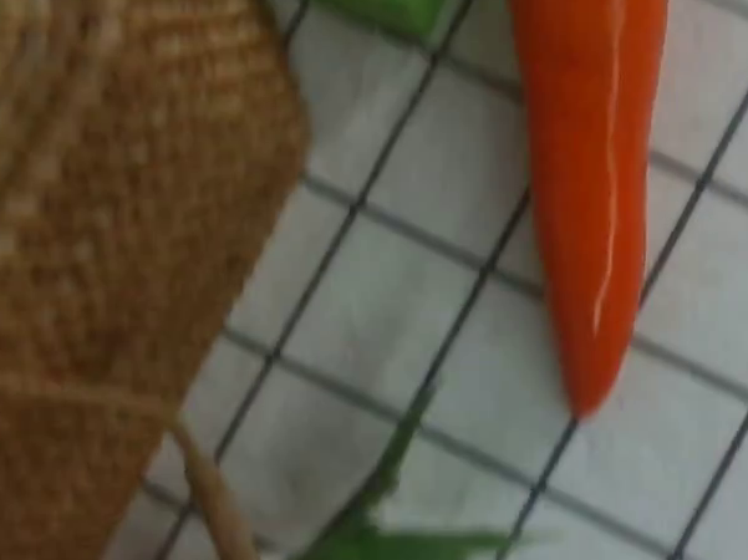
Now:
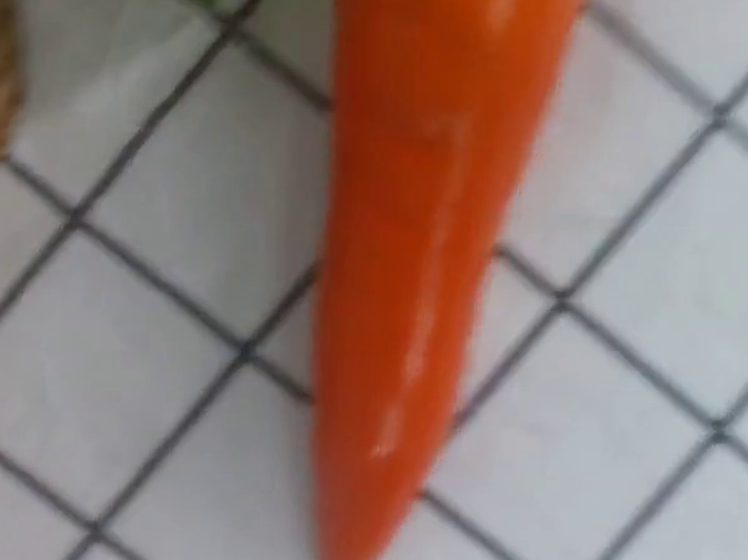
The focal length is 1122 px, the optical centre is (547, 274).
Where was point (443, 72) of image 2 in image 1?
[589, 11]
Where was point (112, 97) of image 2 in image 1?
[367, 117]
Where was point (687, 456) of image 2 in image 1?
out of view
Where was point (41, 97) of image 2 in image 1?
[321, 131]
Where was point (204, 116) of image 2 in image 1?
[430, 115]
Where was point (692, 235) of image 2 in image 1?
out of view
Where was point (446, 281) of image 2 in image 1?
[619, 159]
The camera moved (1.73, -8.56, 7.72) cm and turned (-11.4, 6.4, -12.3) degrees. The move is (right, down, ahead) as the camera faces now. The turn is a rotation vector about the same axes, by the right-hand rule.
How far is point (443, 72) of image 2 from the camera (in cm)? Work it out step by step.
Match in image 1: (589, 11)
Lens distortion: small
Without the rotation = (589, 11) rotated by (11.4, -6.4, 12.3) degrees = (547, -235)
Shift in y = -235 - 72 = -307 px
Pixels from centre = -235 - 274 = -509 px
Depth = (focal length × move down - pixels from centre × move ahead) / shift = (1122 × (-8.56) - (-509) × 7.72) / (-307) = (-9604.32 - (-3929.48)) / (-307) = -5674.84 / (-307) = 18.5 cm
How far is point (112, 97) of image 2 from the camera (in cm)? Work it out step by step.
Match in image 1: (367, 117)
Lens distortion: small
Without the rotation = (367, 117) rotated by (11.4, -6.4, 12.3) degrees = (289, -178)
Shift in y = -178 - 97 = -275 px
Pixels from centre = -178 - 274 = -452 px
Depth = (focal length × move down - pixels from centre × move ahead) / shift = (1122 × (-8.56) - (-452) × 7.72) / (-275) = (-9604.32 - (-3489.44)) / (-275) = -6114.88 / (-275) = 22.2 cm
